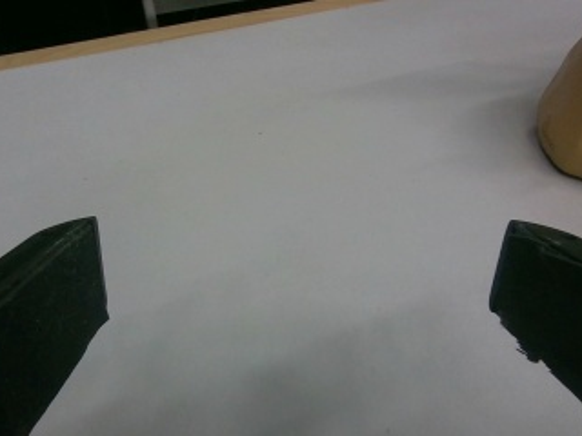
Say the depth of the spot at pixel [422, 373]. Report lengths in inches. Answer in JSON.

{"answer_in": 5.8}

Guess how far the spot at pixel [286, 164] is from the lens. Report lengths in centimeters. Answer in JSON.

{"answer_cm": 23.3}

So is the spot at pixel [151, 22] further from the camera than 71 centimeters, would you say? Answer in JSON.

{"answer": true}

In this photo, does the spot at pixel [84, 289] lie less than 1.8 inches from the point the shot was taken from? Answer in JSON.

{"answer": false}

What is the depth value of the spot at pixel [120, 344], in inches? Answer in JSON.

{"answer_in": 5.9}

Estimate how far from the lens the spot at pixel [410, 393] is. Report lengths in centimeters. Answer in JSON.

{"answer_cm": 14.2}

